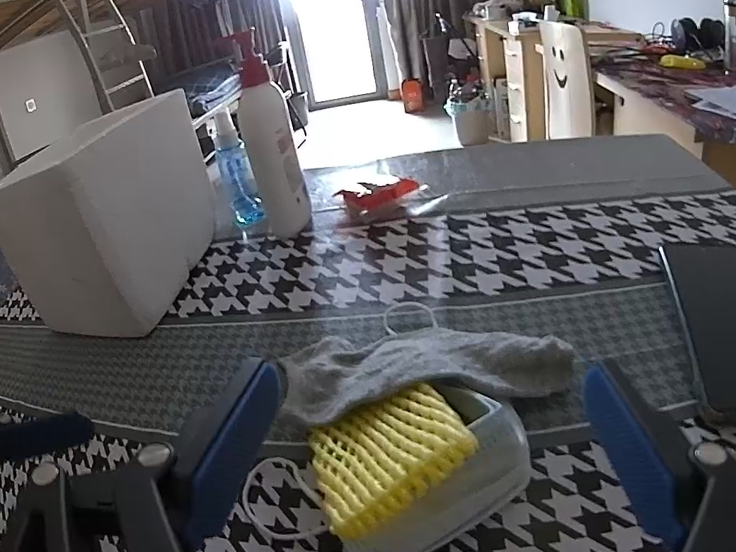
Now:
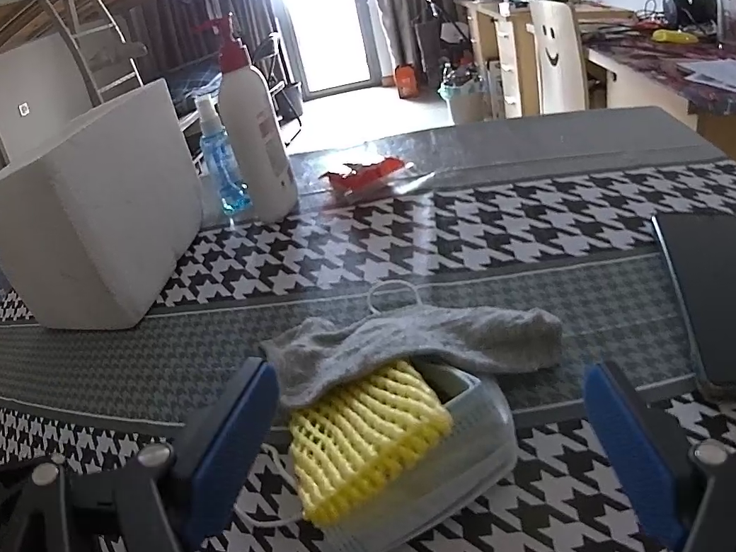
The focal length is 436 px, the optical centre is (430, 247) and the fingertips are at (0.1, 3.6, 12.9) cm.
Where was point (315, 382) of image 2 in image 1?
[337, 400]
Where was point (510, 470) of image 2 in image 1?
[523, 489]
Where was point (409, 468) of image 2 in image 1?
[434, 487]
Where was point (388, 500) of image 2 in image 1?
[409, 516]
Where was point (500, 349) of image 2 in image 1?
[516, 373]
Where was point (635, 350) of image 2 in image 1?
[640, 376]
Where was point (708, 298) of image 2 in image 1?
[710, 326]
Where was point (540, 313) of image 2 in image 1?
[554, 341]
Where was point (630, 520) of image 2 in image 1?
[635, 536]
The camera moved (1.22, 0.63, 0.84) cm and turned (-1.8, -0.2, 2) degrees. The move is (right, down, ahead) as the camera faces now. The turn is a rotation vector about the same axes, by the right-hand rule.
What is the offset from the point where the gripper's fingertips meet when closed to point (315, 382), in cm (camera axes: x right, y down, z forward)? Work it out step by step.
In image 1: (337, 400)
Lens distortion: small
Corrected for the turn = (337, 400) rotated by (1.8, 0.2, -2) degrees = (345, 388)
Shift in x = 345 - 315 = 30 px
Pixels from centre = 345 - 430 = -85 px
Depth = (focal length * move right - pixels from centre * move ahead) / shift = (436 * 1.22 - (-85) * 0.84) / 30 = (531.92 - (-71.4)) / 30 = 603.32 / 30 = 20.1 cm
Right of the camera ≈ -5.6 cm
Down from the camera ≈ 6.6 cm
Offset = (right, down, depth) - fingertips = (-5.6, 6.6, 20.1) - (0.1, 3.6, 12.9) = (-5.7, 3.0, 7.2) cm
Is that point where the fingertips would close? no
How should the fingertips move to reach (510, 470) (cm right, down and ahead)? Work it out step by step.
In image 1: (523, 489)
Lens distortion: too large to triangulate
Depth by eye ≈ 16.5 cm
Right of the camera ≈ 3.4 cm
Down from the camera ≈ 9.5 cm
Offset = (right, down, depth) - fingertips = (3.4, 9.5, 16.5) - (0.1, 3.6, 12.9) = (3.3, 5.9, 3.6) cm
Is that point where the fingertips would close? no
